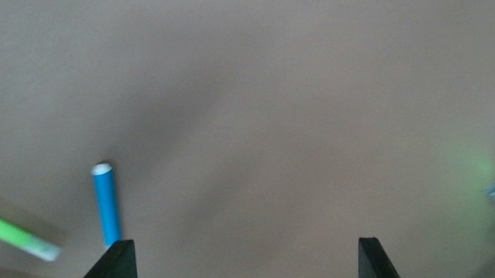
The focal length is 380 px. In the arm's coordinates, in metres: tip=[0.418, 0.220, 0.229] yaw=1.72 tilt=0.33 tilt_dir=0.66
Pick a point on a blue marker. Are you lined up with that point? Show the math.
Blue marker: at (101, 171)
Spot straight below the gripper: (219, 76)
Error right in the picture ≈ -0.124 m
Error up in the picture ≈ -0.086 m
Picture right, in the arm's axes = (cos(yaw), sin(yaw)) = (cos(1.72), sin(1.72)) = (-0.149, 0.989)
Picture up, in the arm's axes = (-sin(yaw), cos(yaw)) = (-0.989, -0.149)
Move = error right × picture right + error up × picture up = -0.124 × (-0.149, 0.989) + (-0.086) × (-0.989, -0.149) = (0.104, -0.110) m
Target = tip + move = (0.418, 0.220) + (0.104, -0.110) = (0.522, 0.110) m
Distance to move = √(0.104² + (-0.110)²) = 0.151 m
Lined up (within 0.02 m)? 0.151 ≥ 0.02, so no
